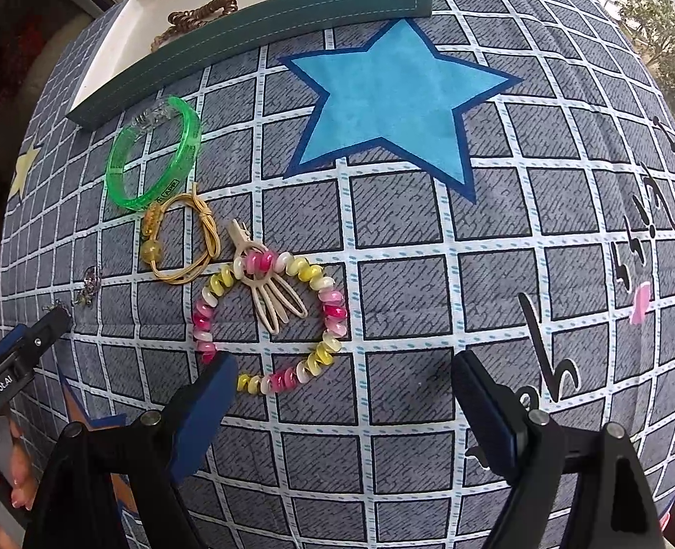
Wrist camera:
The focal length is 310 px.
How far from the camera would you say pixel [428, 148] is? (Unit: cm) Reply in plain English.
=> Pixel [428, 148] is at a depth of 13.0 cm.
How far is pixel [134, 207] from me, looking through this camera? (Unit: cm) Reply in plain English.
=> As far as I can tell, pixel [134, 207] is 14.8 cm from the camera.
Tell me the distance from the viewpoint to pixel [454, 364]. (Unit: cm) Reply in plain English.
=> The camera sees pixel [454, 364] at a depth of 10.7 cm.
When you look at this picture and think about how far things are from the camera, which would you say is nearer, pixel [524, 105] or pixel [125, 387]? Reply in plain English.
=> Looking at pixel [524, 105] and pixel [125, 387], what sits nearer the lens is pixel [524, 105].
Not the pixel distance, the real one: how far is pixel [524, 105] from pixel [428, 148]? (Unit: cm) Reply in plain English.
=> Pixel [524, 105] and pixel [428, 148] are 6.6 cm apart.
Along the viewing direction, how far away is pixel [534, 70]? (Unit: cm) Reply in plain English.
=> The estimated depth of pixel [534, 70] from the camera is 12.0 cm.
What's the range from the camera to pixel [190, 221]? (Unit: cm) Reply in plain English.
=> The estimated depth of pixel [190, 221] from the camera is 15.0 cm.
